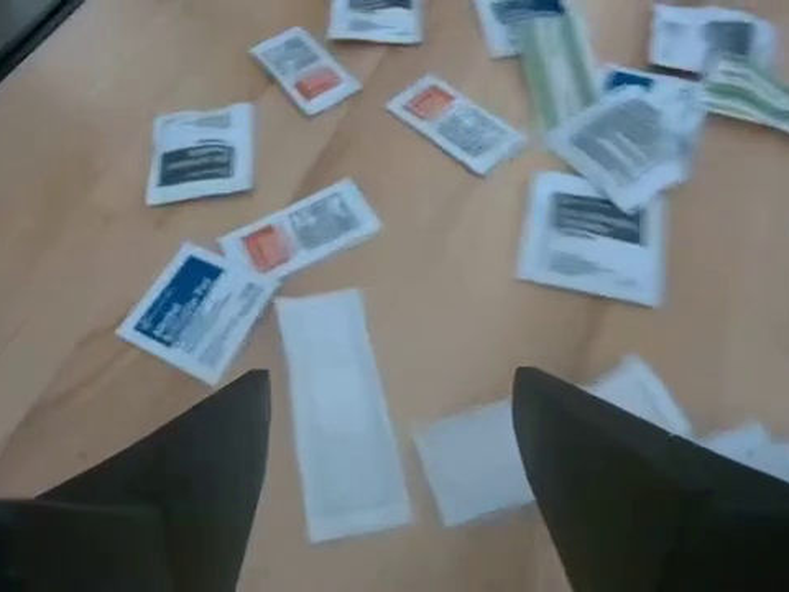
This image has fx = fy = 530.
Please check if the fingers are aligned to the scattered packets within 3 cm. Answer yes or no. -> No
How much distance separates the camera from the scattered packets? Use a full sentence. -> In camera coordinates, the scattered packets has a depth of 19.2 cm.
